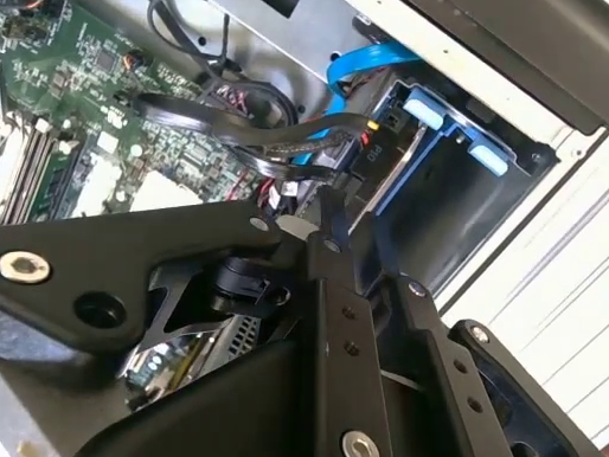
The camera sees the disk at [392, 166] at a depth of 0.202 m.
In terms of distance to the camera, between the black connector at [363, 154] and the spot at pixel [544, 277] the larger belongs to the spot at pixel [544, 277].
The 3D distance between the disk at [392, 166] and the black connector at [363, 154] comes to 0.014 m.
